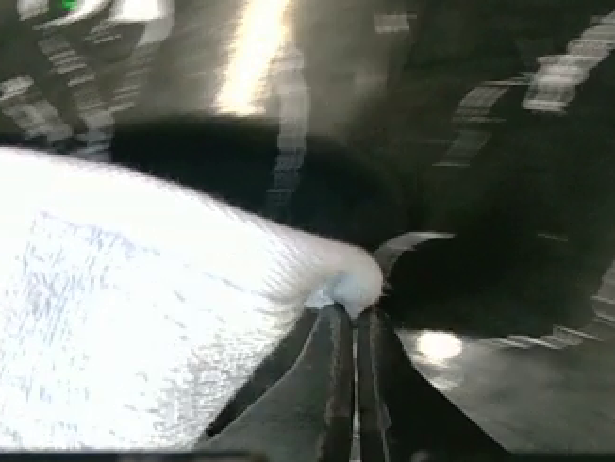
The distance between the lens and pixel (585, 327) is 139 mm.
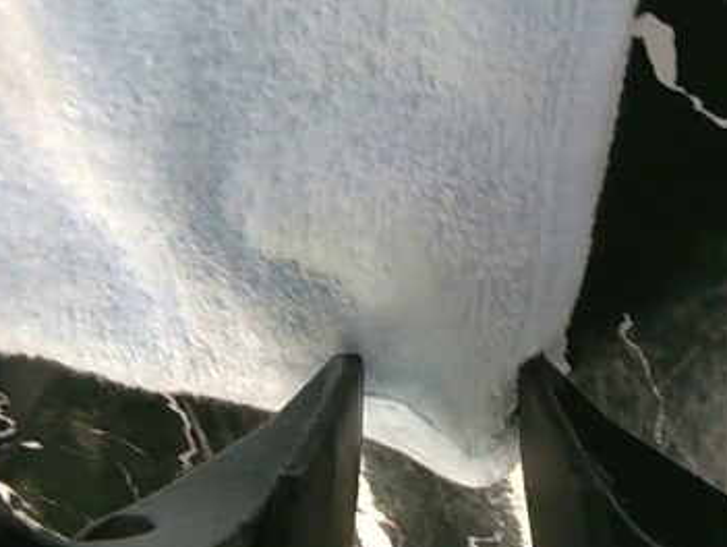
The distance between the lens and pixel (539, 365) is 136 mm.
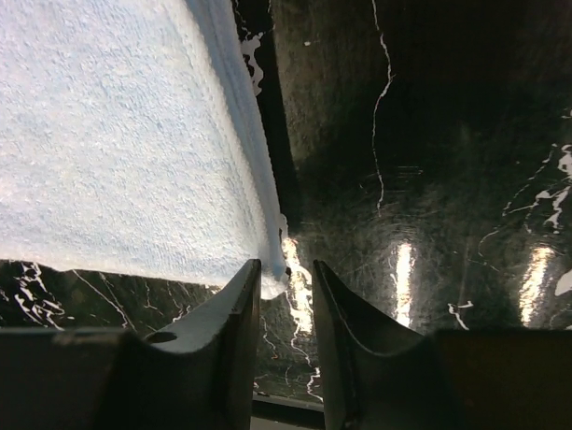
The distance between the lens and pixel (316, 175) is 146 mm.
